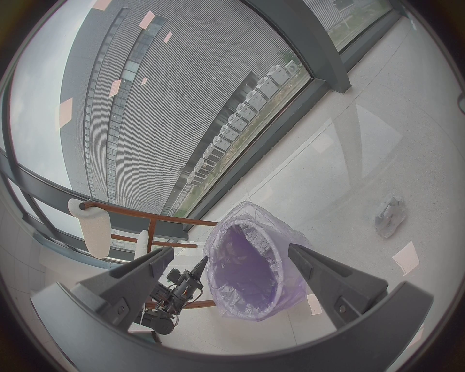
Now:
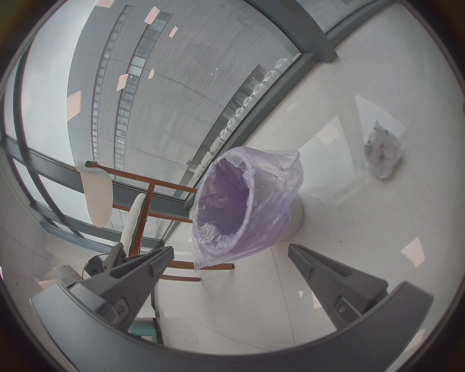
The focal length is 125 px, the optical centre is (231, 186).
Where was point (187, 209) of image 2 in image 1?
[186, 230]
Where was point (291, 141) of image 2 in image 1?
[300, 183]
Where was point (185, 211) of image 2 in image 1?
[184, 232]
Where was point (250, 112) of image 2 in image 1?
[255, 139]
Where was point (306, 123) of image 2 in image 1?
[316, 165]
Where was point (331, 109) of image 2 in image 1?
[344, 153]
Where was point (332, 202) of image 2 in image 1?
[337, 252]
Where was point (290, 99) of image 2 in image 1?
[298, 132]
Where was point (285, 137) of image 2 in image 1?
[293, 176]
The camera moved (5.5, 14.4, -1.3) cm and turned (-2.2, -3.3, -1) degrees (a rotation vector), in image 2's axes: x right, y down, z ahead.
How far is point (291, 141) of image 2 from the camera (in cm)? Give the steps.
Same point in image 1: (300, 183)
Lens distortion: too large to triangulate
Depth ≈ 41.8 cm
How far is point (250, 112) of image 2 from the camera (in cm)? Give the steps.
Same point in image 1: (255, 139)
Lens distortion: too large to triangulate
Depth ≈ 61.2 cm
